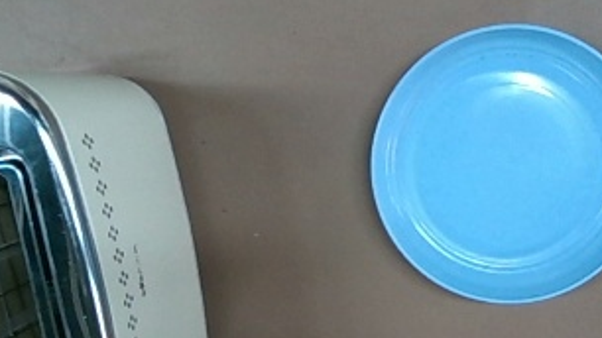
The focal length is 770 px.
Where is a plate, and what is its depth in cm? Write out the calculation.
Position in the image: (510, 162)
Opposite edges: (512, 26), (512, 303)
Size in pixels = 303 − 26 = 277 px
Physical size ≈ 20.0 cm
Depth = focal length × physical size ÷ size in pixels = 770 × 20.0 ÷ 277 = 55.6 cm
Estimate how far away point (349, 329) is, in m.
0.589
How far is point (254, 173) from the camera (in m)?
0.570
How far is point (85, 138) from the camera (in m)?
0.419
